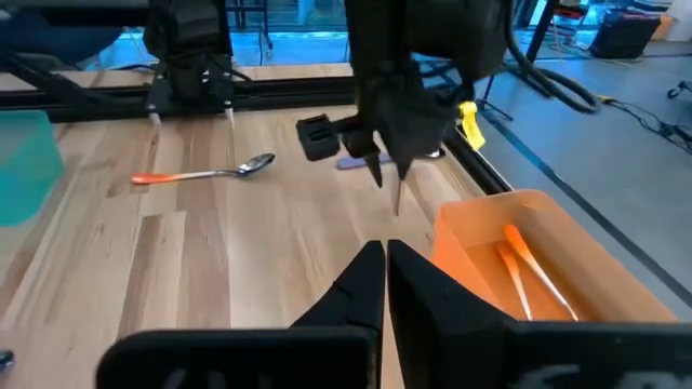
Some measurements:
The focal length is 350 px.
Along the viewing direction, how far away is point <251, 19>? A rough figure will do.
Around 127 inches.
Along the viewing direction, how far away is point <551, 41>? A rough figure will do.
Around 144 inches.
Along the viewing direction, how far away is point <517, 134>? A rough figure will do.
Around 93 inches.
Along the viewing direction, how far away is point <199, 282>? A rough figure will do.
Around 13 inches.
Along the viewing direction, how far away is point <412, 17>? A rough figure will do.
Around 10 inches.
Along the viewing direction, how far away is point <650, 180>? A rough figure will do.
Around 81 inches.
